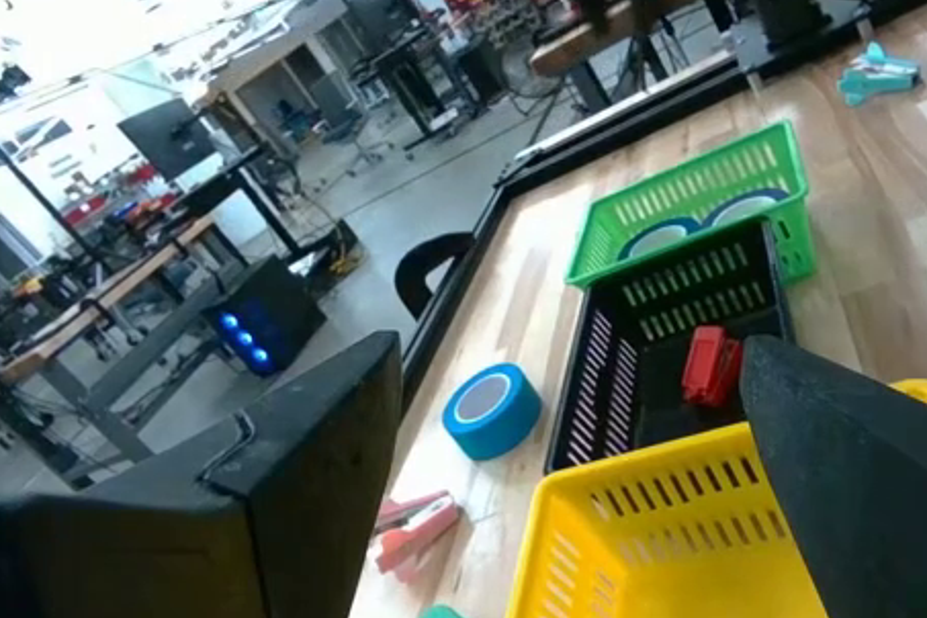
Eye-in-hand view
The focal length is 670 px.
**Question:** So which is further, the black basket at (707, 285) or the green basket at (752, 164)?
1: the black basket
2: the green basket
**Answer:** 2: the green basket

**Question:** Any idea how wide the blue tape roll at (494, 408) is?
1: 0.055 metres
2: 0.032 metres
**Answer:** 1: 0.055 metres

**Question:** nearer the camera? the yellow basket at (657, 543) or the blue tape roll at (494, 408)
1: the yellow basket
2: the blue tape roll
**Answer:** 1: the yellow basket

